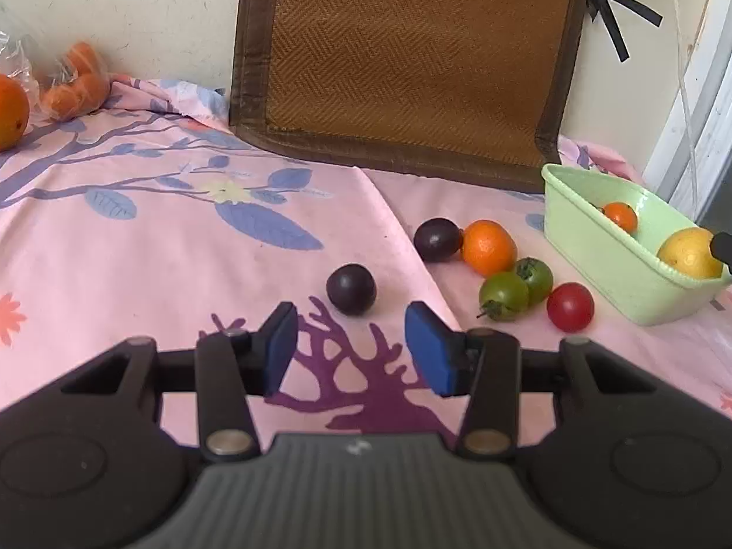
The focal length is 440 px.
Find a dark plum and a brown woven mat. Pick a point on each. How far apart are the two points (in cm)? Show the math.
Dark plum: at (437, 240), depth: about 25.8 cm
Brown woven mat: at (405, 13), depth: about 40.7 cm
Offset in the image plane: about 21.7 cm
Depth offset = 40.7 - 25.8 = 14.9 cm
Straight-line distance = sqrt(offset in the image plane^2 + depth offset^2) = sqrt(21.7^2 + 14.9^2) = 26.3 cm
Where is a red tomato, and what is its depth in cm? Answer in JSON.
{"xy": [569, 306], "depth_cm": 22.4}
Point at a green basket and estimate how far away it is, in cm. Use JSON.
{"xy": [622, 270], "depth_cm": 25.7}
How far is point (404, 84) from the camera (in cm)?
44.3
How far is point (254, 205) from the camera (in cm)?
27.4
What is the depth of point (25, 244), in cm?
17.7
